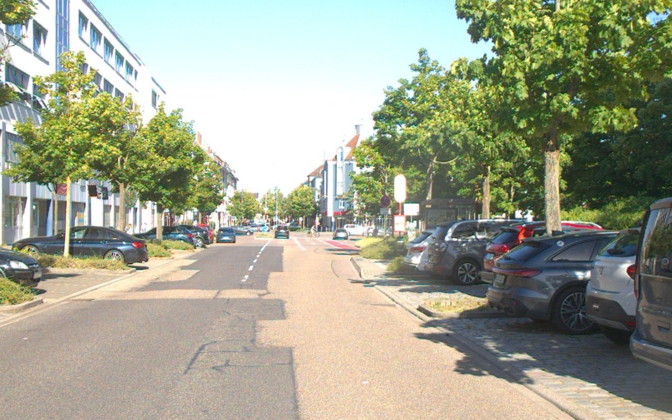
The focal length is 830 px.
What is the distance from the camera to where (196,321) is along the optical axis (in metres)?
12.8

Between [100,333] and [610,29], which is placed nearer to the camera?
[100,333]

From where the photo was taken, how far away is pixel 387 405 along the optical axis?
280 inches

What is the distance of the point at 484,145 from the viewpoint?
2733 cm

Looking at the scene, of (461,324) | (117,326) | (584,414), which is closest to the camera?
(584,414)

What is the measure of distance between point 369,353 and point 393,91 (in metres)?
29.2

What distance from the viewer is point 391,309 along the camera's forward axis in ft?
51.1

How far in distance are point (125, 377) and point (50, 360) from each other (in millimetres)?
1567

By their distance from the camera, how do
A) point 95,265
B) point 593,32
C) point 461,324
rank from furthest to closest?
point 95,265, point 593,32, point 461,324

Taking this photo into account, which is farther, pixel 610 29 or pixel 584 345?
pixel 610 29

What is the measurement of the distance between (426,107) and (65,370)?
29.5m

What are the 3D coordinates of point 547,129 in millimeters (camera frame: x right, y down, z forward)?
(3738, -1358, 14955)

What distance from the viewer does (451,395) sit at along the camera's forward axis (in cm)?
768

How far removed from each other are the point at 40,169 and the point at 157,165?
29.1 ft

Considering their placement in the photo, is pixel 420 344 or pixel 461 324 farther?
pixel 461 324

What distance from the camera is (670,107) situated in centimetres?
4235

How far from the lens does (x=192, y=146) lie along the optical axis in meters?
48.0

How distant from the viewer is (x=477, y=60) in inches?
617

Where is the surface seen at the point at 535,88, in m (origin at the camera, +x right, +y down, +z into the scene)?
(3.81, -2.20, 16.19)

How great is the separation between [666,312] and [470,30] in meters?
9.50

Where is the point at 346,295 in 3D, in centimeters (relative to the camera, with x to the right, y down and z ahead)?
(22, 180, 1838)

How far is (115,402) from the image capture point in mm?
7077

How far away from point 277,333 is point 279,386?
12.3 feet
